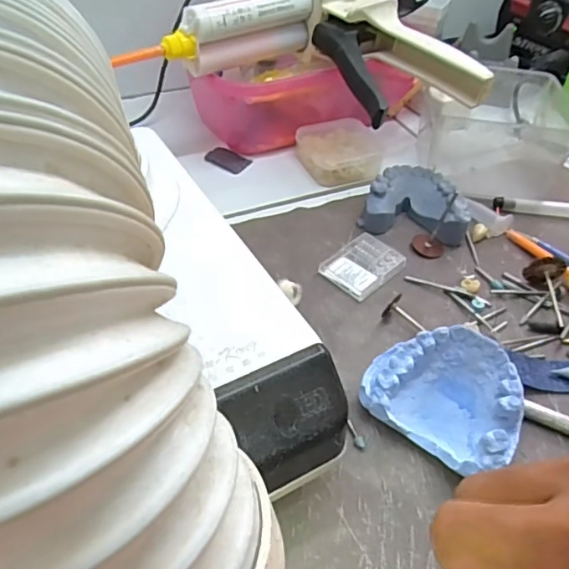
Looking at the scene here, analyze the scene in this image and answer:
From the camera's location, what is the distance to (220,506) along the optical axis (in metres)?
0.09

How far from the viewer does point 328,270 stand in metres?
0.33

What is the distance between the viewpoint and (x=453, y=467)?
0.761 feet

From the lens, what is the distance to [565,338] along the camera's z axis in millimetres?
301

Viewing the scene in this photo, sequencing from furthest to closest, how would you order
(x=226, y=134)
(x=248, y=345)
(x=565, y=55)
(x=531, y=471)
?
(x=565, y=55)
(x=226, y=134)
(x=248, y=345)
(x=531, y=471)

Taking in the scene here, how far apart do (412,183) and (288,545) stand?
0.814 feet

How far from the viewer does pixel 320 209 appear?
373 mm

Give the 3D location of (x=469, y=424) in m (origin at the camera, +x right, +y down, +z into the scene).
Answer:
(0.084, 0.063, 0.245)

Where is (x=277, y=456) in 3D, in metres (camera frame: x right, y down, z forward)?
(-0.003, 0.061, 0.192)

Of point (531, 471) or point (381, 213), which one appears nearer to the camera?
point (531, 471)

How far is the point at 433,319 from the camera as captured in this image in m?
0.31

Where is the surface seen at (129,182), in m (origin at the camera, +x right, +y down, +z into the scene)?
(-0.026, -0.017, 0.090)

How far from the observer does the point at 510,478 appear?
6.42 inches

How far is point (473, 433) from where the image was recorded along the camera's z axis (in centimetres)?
24.0

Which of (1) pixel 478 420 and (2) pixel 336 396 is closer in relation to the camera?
(2) pixel 336 396

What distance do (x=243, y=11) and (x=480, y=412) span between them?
28.2 cm

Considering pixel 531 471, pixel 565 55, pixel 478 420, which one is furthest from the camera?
pixel 565 55

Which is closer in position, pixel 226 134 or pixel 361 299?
pixel 361 299

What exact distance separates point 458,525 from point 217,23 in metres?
0.31

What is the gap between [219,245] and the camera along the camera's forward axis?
0.24 meters

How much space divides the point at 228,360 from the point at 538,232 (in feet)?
0.87

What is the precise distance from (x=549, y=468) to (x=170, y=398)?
0.13 m

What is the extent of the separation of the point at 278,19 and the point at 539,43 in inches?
11.67
